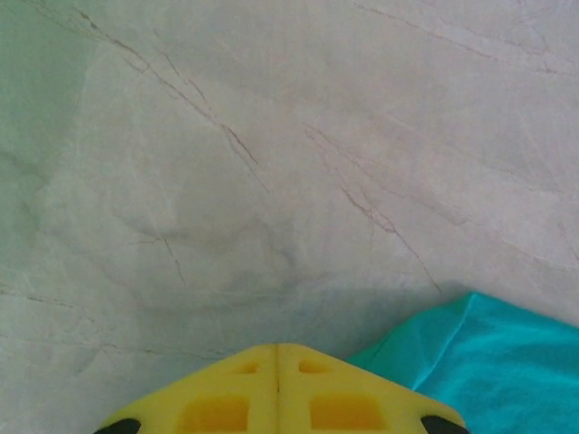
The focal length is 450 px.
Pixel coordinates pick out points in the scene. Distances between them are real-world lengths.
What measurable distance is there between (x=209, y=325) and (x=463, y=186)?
0.328 feet

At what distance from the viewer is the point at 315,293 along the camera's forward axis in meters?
0.156

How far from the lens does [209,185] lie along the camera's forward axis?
0.477ft

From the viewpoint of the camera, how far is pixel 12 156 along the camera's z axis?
13.5cm

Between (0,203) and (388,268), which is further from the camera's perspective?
(388,268)

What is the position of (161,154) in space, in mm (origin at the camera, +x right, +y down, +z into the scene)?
(-41, -20, 142)

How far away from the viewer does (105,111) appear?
0.138m

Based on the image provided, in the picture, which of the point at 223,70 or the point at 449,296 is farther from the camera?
the point at 449,296

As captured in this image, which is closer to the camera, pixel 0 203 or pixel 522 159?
pixel 0 203

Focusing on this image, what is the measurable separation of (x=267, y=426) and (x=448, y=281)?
11.8cm

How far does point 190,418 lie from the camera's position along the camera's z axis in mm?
71

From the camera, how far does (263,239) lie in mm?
151

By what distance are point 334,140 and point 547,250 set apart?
0.295 feet

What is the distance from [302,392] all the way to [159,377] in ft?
0.312

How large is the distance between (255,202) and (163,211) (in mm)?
30

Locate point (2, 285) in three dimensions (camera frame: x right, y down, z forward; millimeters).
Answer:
(-90, 22, 139)

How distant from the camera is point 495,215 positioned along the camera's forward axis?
0.163 meters

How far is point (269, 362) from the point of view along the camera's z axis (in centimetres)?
8.1

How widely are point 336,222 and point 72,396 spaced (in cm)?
10.4

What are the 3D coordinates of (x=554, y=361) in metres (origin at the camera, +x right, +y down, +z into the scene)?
(0.098, 0.053, 0.171)

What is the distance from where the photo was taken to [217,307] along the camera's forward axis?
5.94 inches
